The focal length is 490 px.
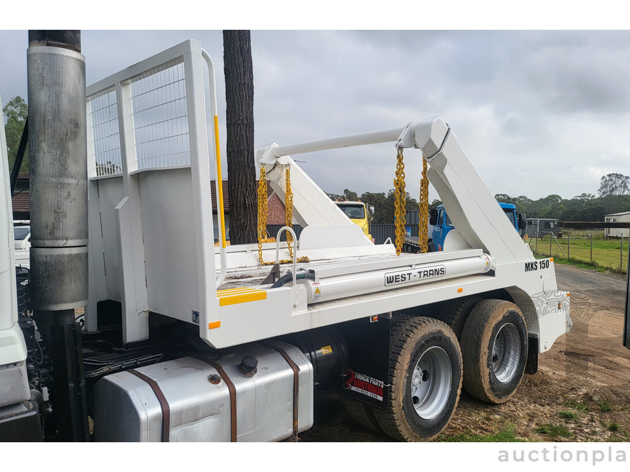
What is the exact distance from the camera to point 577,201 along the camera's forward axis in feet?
148

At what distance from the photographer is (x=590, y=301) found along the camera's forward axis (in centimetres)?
1164

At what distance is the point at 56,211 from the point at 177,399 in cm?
119

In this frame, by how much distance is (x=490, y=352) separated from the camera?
4.78 metres

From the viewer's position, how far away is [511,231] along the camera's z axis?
4.97 metres

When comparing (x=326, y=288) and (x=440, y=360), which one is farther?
(x=440, y=360)

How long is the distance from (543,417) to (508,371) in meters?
0.57

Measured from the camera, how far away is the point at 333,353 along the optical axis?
3758 mm

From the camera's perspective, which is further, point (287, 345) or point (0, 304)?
point (287, 345)

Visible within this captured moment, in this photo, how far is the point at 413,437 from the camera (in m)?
3.90

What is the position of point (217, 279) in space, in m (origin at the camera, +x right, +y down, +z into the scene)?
(-0.61, 0.27, 3.00)

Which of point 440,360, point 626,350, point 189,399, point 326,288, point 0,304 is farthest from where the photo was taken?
point 626,350

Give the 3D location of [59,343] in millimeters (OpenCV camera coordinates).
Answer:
(-1394, 588, 2623)

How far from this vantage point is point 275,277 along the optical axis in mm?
3918

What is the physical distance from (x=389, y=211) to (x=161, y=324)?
35.0m

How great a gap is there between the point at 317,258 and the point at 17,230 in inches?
263

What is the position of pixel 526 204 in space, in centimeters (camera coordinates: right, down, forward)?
(1790, -267, 4157)

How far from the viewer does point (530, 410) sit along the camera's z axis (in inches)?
193

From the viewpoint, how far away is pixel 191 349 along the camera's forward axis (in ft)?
10.8

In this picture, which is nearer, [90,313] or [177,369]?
[177,369]

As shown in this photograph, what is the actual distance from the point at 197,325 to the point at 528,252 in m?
3.74

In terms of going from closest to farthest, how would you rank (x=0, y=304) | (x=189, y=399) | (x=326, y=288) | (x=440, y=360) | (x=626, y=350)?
(x=0, y=304)
(x=189, y=399)
(x=326, y=288)
(x=440, y=360)
(x=626, y=350)

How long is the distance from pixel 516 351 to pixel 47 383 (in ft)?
14.5
